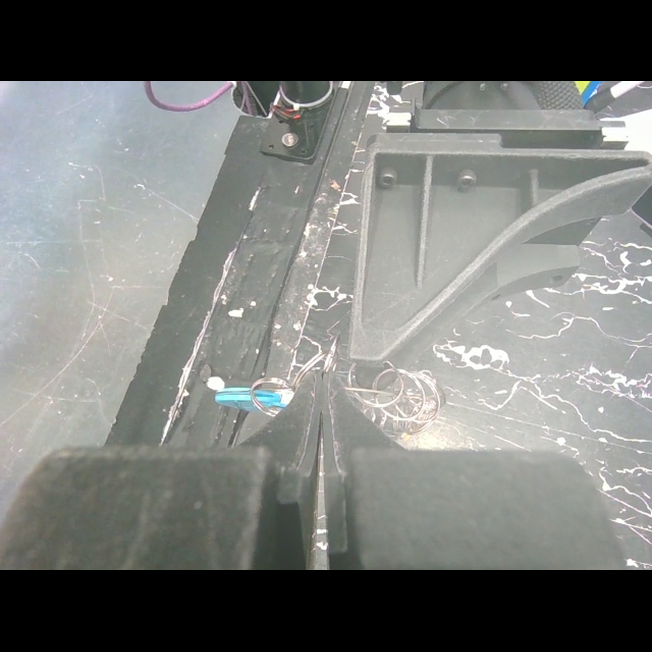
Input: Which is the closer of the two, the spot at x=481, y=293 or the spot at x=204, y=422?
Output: The spot at x=481, y=293.
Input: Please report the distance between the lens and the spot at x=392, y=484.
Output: 31 mm.
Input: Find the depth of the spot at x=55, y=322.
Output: 432 mm.
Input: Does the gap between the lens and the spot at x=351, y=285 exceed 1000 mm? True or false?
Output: False.
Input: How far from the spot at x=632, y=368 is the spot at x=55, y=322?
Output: 589 mm.
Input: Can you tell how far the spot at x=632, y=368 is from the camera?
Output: 372 mm.
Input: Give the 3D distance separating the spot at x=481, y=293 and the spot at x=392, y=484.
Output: 164 mm.
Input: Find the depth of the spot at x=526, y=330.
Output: 392 mm.
